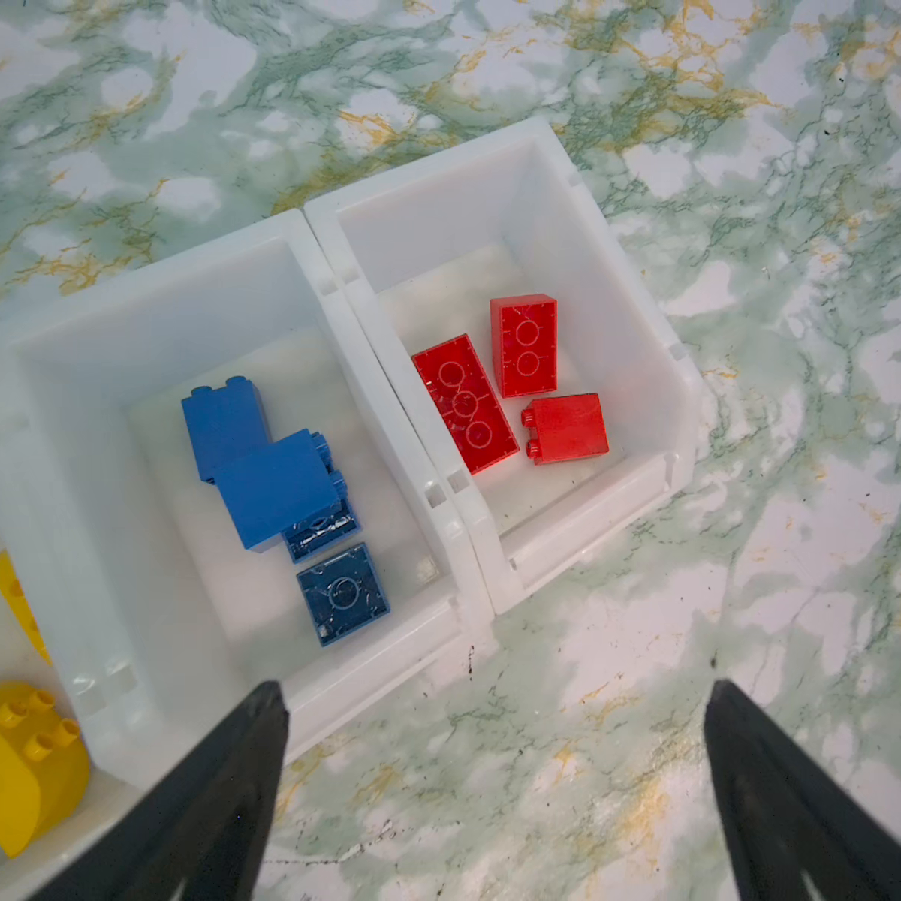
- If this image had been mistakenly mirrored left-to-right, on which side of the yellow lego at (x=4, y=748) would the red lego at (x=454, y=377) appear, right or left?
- left
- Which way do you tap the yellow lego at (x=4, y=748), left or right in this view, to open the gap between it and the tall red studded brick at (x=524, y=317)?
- left
